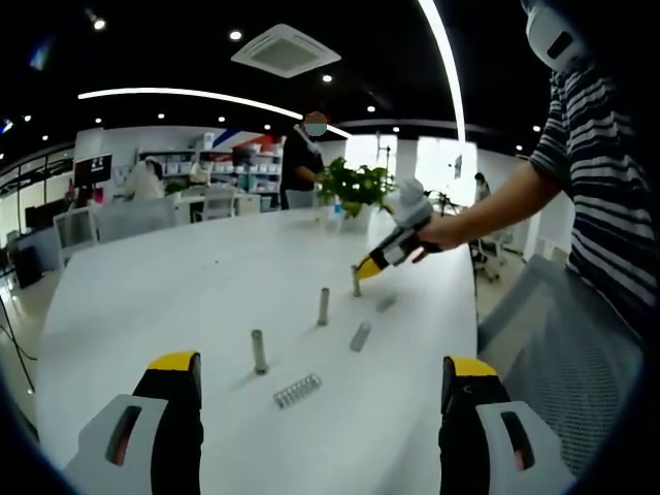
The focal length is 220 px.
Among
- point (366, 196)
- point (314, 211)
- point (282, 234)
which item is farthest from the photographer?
point (314, 211)

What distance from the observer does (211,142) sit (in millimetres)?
4187

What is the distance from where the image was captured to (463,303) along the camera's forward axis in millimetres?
385

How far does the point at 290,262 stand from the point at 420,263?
1.235 feet

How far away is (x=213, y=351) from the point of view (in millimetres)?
237

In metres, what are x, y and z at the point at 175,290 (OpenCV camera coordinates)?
(-0.302, 0.068, 0.365)

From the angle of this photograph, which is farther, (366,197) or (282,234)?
(366,197)

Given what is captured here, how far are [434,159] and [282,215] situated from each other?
14.576 feet

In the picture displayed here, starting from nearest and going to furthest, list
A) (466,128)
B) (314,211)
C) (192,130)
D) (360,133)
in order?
(314,211) < (466,128) < (192,130) < (360,133)

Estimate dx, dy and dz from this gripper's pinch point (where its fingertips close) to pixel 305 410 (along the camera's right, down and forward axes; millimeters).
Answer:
(-22, 92, 59)

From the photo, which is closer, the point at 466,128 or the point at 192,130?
the point at 466,128

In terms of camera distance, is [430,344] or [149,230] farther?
[149,230]

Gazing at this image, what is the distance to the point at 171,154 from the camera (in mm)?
3606

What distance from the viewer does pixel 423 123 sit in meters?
3.828

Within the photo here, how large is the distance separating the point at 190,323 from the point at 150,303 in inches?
4.74

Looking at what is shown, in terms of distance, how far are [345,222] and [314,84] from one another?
145.10 inches

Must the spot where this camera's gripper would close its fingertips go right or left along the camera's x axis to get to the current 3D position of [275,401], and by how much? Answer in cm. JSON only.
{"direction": "left", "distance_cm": 5.3}

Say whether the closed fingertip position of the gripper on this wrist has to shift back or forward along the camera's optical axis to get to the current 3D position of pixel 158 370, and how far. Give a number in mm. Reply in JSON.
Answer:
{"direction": "back", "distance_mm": 50}

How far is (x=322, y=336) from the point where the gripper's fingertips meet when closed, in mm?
184

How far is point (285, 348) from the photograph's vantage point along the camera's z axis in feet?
0.865

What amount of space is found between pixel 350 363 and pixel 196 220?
309.2 centimetres

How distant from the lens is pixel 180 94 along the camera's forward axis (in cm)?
266.9

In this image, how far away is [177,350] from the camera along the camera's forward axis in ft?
0.727

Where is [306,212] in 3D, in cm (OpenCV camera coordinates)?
(-12.3, -29.1, 144.1)

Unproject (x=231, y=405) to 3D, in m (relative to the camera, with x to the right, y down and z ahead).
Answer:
(-0.093, 0.149, 0.166)

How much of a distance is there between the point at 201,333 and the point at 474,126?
5043mm

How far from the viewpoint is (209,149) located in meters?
4.181
